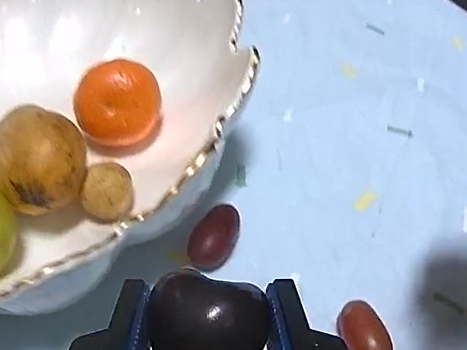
An arrow drawn on the photo from the small mandarin near (119, 103) to the brown pear-like fruit near (36, 160) points which way horizontally, right or left? Answer: left
After spinning the image half a turn, is the small mandarin near (119, 103) on the left-hand side? Answer: no
Suppose the dark plum and the brown pear-like fruit near (36, 160) were aligned directly in front of the lens, one behind the other. Which would hide the other, the brown pear-like fruit near (36, 160) or the dark plum? Answer: the dark plum
Filling the blank in 'the brown pear-like fruit near (36, 160) is to the ___ of the dark plum', which word makes it false, right or left? Answer: right
If a lamp at the camera lit two equally pale objects, which would get more light, the dark plum or the brown pear-like fruit near (36, 160)? Answer: the dark plum
